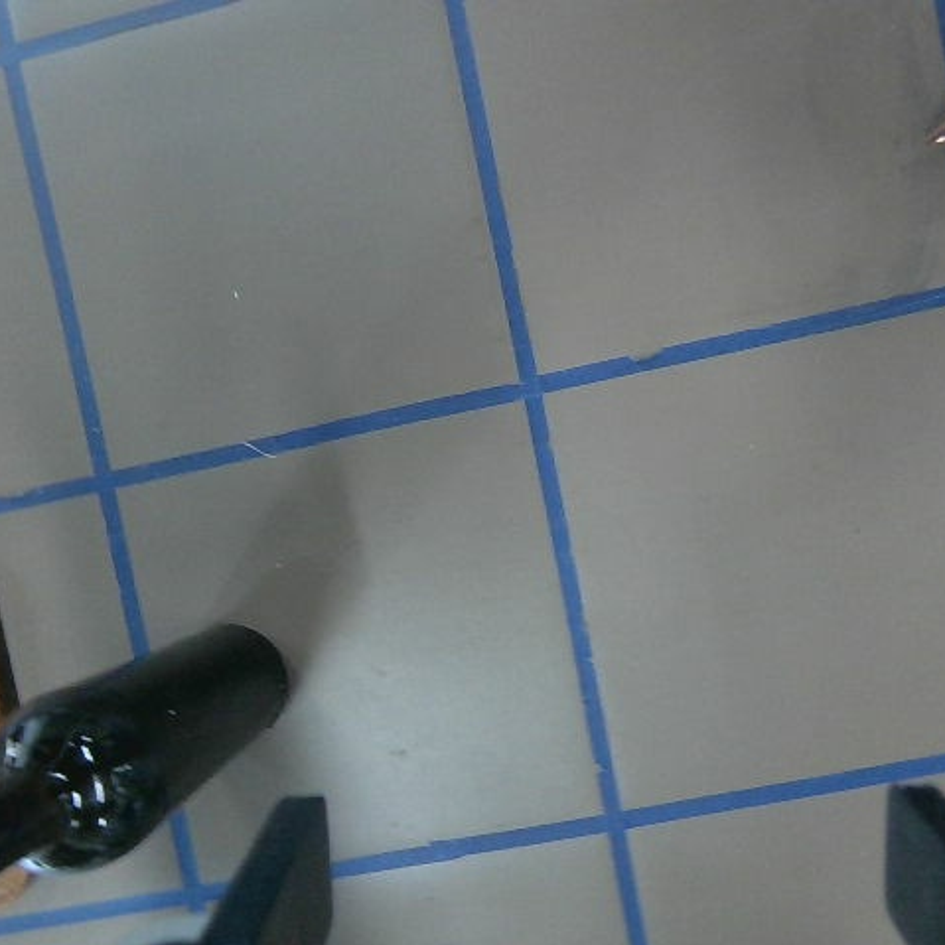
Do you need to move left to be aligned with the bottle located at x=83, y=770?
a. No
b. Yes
b. Yes
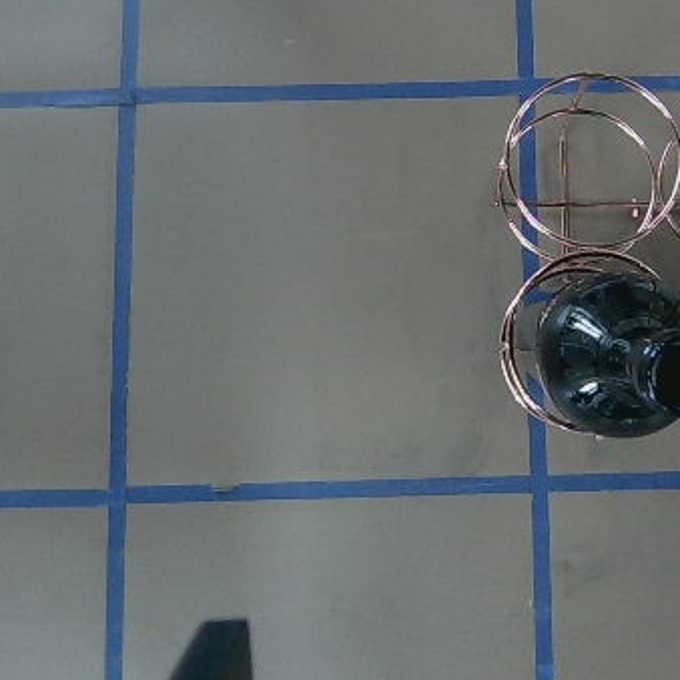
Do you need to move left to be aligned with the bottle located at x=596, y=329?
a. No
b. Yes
a. No
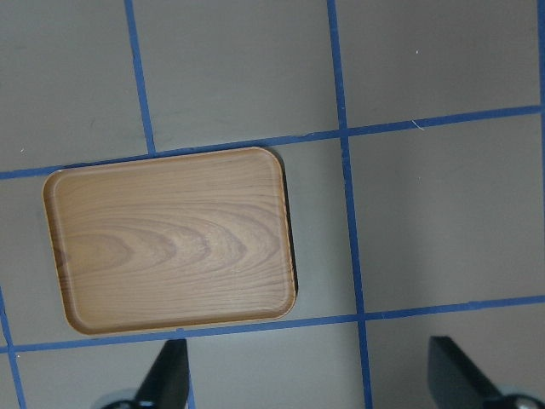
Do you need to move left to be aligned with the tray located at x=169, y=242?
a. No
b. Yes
b. Yes
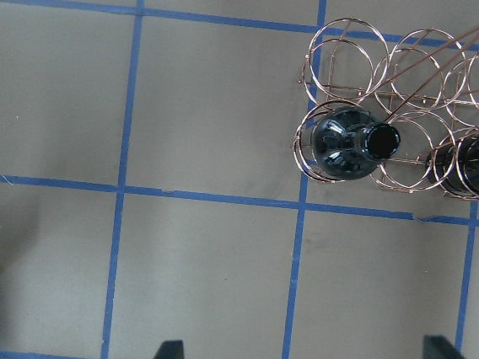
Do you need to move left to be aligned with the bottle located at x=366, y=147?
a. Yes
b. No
b. No
